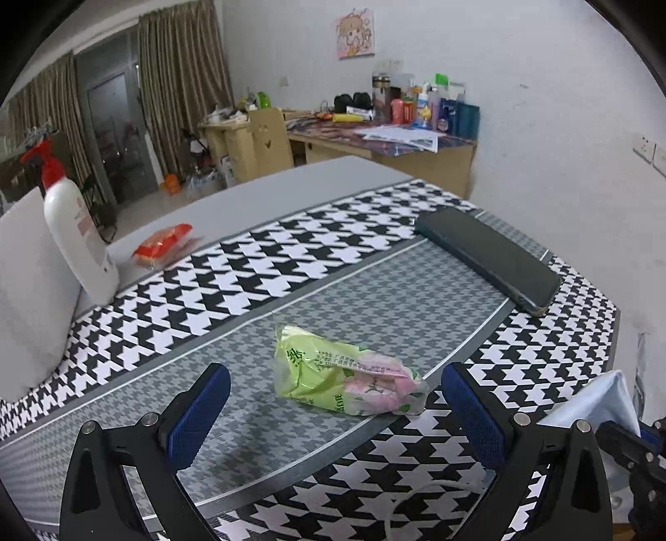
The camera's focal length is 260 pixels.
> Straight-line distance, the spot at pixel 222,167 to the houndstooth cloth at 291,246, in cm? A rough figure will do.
about 233 cm
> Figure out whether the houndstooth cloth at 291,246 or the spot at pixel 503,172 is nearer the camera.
the houndstooth cloth at 291,246
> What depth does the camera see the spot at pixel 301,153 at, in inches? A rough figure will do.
about 34 in
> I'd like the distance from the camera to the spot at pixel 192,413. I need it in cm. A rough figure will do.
about 7 cm
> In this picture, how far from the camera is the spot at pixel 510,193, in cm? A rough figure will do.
about 76 cm
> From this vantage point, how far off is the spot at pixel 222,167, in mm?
about 2036 mm
